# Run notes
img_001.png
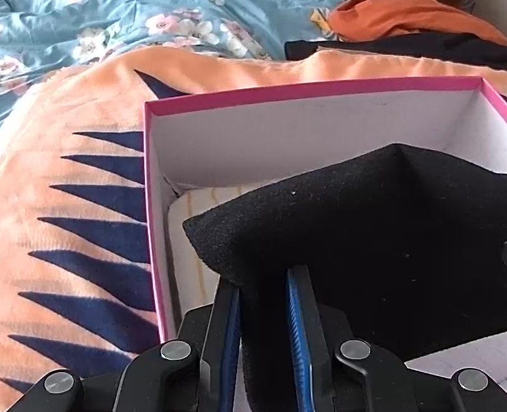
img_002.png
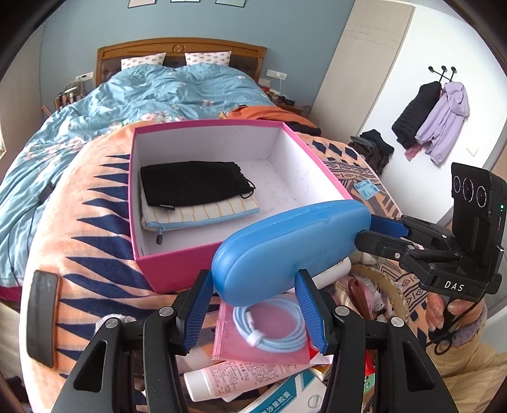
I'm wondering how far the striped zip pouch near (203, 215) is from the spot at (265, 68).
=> Roughly 220.2 cm
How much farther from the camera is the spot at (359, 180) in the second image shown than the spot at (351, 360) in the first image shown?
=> 44.8 cm
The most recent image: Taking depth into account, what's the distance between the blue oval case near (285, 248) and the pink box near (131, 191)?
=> Roughly 17.8 cm
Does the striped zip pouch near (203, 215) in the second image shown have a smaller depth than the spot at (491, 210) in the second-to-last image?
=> Nope
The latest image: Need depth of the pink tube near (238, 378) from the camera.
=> Roughly 13.8 cm
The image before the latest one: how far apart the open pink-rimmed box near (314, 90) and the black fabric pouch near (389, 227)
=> Roughly 16.2 cm
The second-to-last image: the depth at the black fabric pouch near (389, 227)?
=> Roughly 13.9 cm
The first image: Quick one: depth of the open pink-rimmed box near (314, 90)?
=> Roughly 27.2 cm
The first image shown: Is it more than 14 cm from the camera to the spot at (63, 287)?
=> Yep
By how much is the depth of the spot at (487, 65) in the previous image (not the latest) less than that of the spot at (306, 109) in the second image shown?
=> 156.2 cm
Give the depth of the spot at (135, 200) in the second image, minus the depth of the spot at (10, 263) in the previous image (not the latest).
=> -7.2 cm
